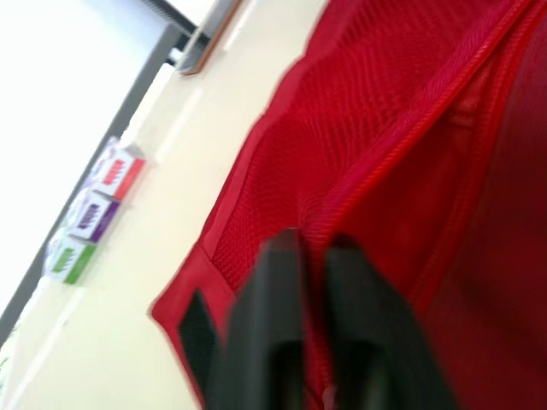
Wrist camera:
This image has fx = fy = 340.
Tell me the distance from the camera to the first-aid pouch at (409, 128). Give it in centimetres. 8.9 centimeters.
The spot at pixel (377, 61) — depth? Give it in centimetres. 13.7 centimeters.
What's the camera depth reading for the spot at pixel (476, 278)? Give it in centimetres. 11.4 centimeters.
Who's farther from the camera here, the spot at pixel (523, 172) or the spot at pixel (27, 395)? The spot at pixel (27, 395).
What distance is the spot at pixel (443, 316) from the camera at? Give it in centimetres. 11.3 centimeters.
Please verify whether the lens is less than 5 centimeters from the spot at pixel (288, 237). Nope.
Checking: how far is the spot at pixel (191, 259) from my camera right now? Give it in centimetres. 17.8 centimeters.
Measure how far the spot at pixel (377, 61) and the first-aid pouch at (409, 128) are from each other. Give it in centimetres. 6.3 centimeters.
